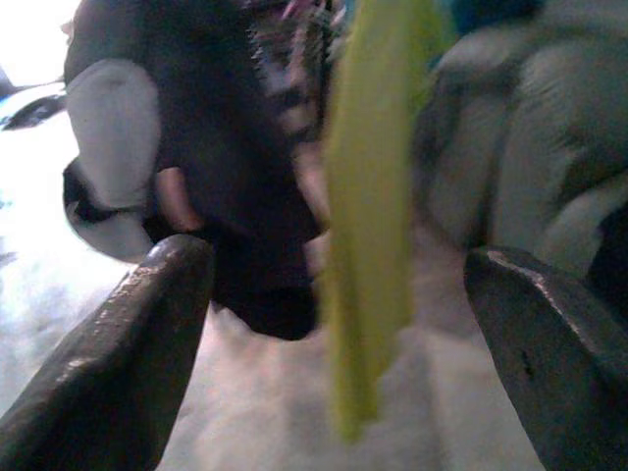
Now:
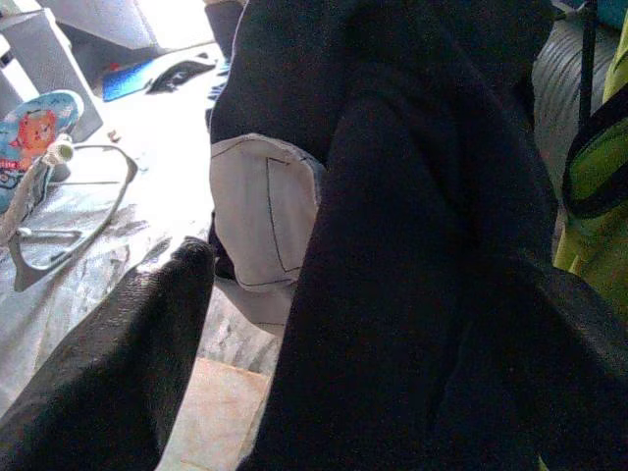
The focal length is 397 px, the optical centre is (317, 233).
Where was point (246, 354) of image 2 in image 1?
hidden
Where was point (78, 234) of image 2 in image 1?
out of view
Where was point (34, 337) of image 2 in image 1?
out of view
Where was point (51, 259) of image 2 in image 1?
out of view
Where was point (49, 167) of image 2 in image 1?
out of view
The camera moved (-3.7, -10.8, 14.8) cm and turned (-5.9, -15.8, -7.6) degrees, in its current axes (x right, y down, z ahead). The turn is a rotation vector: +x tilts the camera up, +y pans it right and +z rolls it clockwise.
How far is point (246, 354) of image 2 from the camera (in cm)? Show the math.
Same point in image 1: hidden, so can't triangulate
Depth by eye ≈ 86.0 cm
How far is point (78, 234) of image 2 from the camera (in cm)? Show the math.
Same point in image 1: out of view, so can't triangulate
Depth by eye ≈ 123.3 cm
